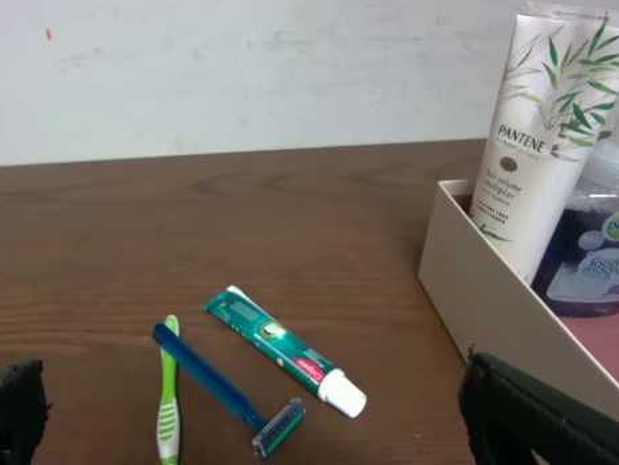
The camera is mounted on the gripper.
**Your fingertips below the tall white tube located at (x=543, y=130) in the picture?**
yep

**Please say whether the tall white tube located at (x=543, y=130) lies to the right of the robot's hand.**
yep

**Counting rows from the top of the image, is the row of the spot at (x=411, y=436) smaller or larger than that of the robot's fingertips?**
larger

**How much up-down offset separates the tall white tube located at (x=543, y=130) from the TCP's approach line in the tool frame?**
0.014 m up

